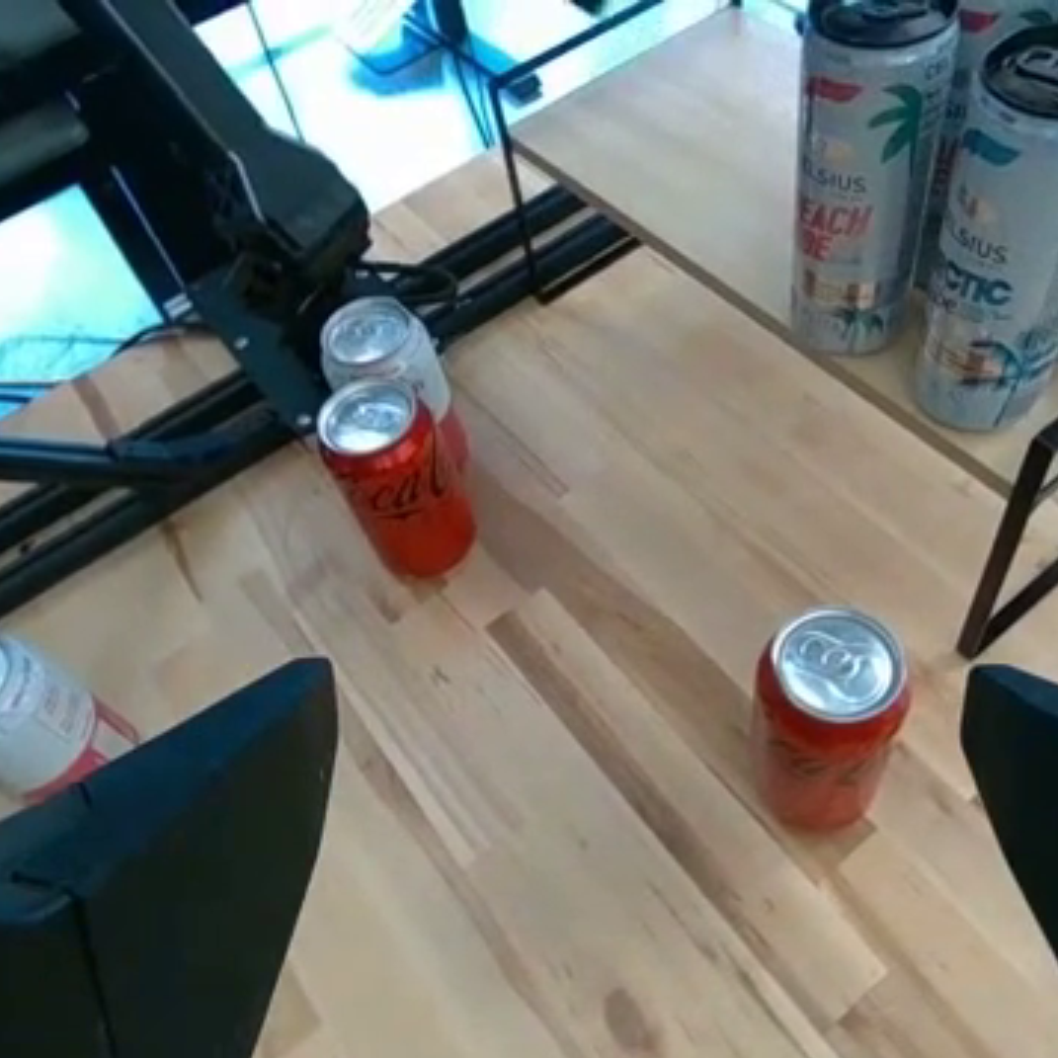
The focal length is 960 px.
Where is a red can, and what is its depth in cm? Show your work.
Pixel: (383, 454)
Edge pixels: (351, 501), (446, 453)
Span in pixels = sqrt((446 - 351)**2 + (501 - 453)**2) = 106 px
Actual span ~ 5.9 cm
Depth = focal length * actual span / span in pixels = 960 * 5.9 / 106 = 53.4 cm
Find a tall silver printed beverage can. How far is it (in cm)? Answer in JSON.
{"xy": [878, 42], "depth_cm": 34.9}
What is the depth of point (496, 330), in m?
0.724
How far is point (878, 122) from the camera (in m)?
0.365
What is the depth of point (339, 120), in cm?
255.0
